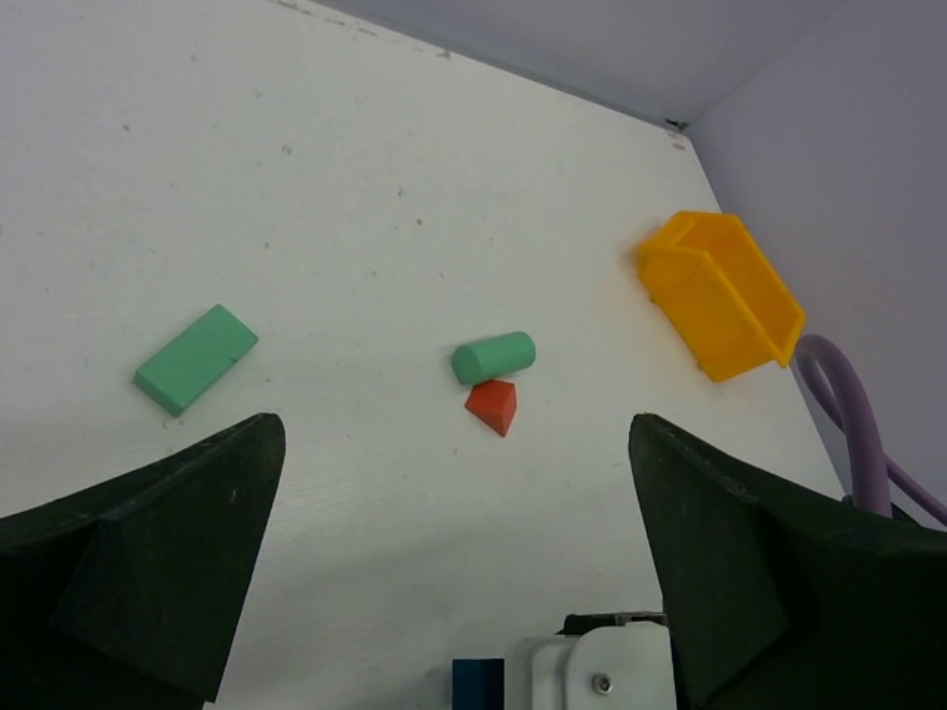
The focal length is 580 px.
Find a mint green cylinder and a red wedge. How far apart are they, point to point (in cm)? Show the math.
Mint green cylinder: at (494, 357), depth: about 40.8 cm
Red wedge: at (494, 404), depth: about 41.1 cm
Offset across the image: about 3.4 cm
Depth offset = 41.1 - 40.8 = 0.3 cm
Distance = sqrt(offset across the image^2 + depth offset^2) = sqrt(3.4^2 + 0.3^2) = 3.4 cm
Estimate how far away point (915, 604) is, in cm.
5.1
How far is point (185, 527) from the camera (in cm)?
10.3
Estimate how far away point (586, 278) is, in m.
0.57
